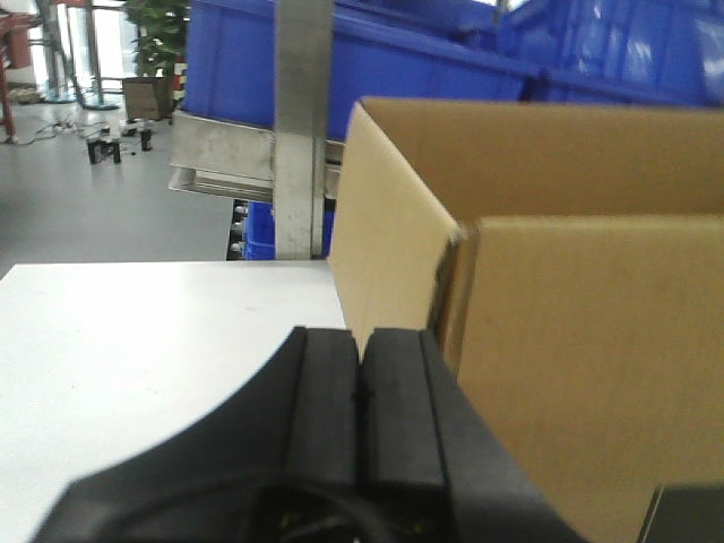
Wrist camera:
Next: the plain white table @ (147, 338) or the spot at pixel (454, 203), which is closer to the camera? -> It looks like the spot at pixel (454, 203) is nearer.
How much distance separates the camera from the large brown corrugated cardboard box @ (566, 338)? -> That's 22.6cm.
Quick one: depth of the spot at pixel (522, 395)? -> The camera is 23.3cm from the spot at pixel (522, 395).
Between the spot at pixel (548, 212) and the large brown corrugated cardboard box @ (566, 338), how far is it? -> Around 29.5cm, point to point.
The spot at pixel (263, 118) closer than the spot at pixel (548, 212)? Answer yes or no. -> No
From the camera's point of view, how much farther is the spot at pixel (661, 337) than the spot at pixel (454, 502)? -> Roughly 16.9cm.
